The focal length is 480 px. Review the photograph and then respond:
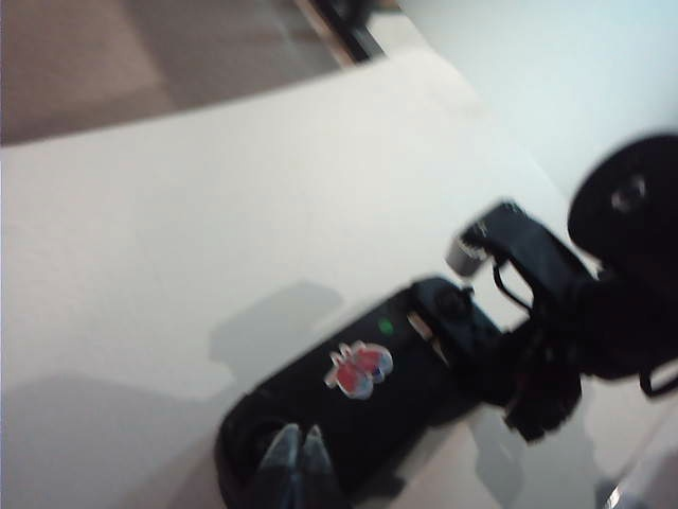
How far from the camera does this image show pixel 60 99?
1209 millimetres

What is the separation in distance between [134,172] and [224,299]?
0.116m

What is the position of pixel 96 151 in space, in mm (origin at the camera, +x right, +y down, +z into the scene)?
(-180, -75, 347)

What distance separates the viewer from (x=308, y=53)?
1666mm

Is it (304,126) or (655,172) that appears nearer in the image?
(655,172)

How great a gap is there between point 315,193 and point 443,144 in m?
0.174

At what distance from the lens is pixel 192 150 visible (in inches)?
14.96

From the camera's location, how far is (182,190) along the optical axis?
359 millimetres

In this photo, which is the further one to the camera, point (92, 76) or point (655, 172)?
point (92, 76)

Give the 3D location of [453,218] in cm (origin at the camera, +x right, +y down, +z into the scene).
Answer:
(10.1, -3.5, 45.7)

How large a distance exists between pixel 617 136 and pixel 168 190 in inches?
45.71

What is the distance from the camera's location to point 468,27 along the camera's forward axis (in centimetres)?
138.9

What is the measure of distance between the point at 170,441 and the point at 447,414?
0.183 meters

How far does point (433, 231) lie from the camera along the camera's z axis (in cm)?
43.9

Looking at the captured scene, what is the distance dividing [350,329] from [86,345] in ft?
0.529

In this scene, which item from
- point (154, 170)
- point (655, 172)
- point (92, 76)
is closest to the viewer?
point (655, 172)

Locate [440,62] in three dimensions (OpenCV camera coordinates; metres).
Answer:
(0.111, -0.233, 0.581)

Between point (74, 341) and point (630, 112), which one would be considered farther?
point (630, 112)

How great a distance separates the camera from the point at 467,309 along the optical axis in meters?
0.356

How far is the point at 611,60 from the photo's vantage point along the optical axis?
1126 millimetres

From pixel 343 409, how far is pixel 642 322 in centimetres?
16.9

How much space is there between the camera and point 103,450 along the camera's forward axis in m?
0.262

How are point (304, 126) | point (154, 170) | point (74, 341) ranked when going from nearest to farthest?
point (74, 341), point (154, 170), point (304, 126)
